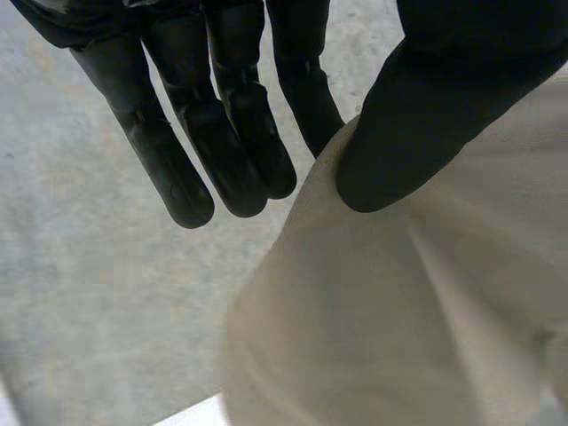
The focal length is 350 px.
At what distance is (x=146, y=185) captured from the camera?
555mm

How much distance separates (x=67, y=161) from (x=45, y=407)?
375 mm

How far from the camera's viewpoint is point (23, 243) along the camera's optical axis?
0.523 metres

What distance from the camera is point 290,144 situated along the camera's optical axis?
0.598 m

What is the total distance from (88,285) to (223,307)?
0.692 feet

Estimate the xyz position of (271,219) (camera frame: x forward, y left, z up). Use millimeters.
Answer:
(588, 23, -6)

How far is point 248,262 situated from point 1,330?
14.93 inches

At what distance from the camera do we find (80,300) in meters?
0.534

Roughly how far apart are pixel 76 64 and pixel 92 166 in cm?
16.3

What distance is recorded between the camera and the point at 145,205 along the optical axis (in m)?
0.555

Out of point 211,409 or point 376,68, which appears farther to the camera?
point 376,68

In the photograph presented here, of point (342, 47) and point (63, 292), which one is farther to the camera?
point (342, 47)

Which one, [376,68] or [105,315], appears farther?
[376,68]

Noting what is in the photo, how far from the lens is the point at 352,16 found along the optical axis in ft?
2.050

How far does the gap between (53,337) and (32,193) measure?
22.2 cm

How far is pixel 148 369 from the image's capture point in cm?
54.8

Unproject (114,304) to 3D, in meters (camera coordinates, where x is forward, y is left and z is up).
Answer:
(0.543, 0.266, -0.139)

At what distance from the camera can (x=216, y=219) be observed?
0.573 meters

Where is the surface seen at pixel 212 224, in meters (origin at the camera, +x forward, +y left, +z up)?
(0.572, 0.118, -0.013)

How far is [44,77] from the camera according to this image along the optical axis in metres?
0.535

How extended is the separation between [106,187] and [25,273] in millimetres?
175
